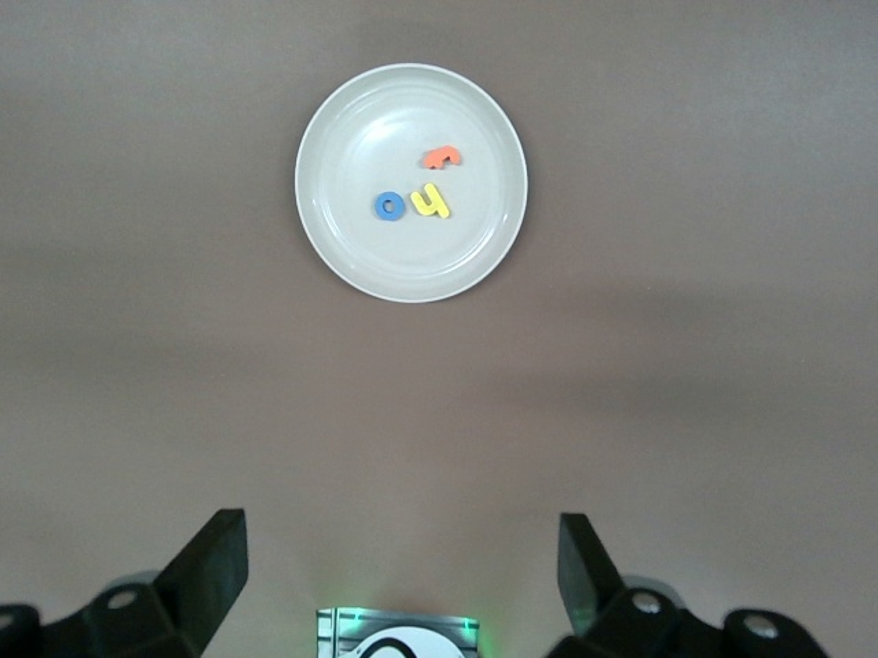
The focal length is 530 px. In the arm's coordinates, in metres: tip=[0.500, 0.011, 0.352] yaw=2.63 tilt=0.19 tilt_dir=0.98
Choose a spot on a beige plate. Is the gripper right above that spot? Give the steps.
Beige plate: pixel (356, 254)
Where the gripper would land: (432, 285)
Error right in the picture ≈ -0.069 m
Error up in the picture ≈ 0.029 m
Picture right, in the arm's axes = (cos(yaw), sin(yaw)) = (cos(2.63), sin(2.63)) = (-0.872, 0.490)
Picture up, in the arm's axes = (-sin(yaw), cos(yaw)) = (-0.490, -0.872)
Move = error right × picture right + error up × picture up = -0.069 × (-0.872, 0.490) + 0.029 × (-0.490, -0.872) = (0.046, -0.059) m
New position = tip + move = (0.500, 0.011) + (0.046, -0.059) = (0.546, -0.048) m
Distance to move = √(0.046² + (-0.059)²) = 0.075 m
Lined up (within 0.02 m)? 0.075 ≥ 0.02, so no
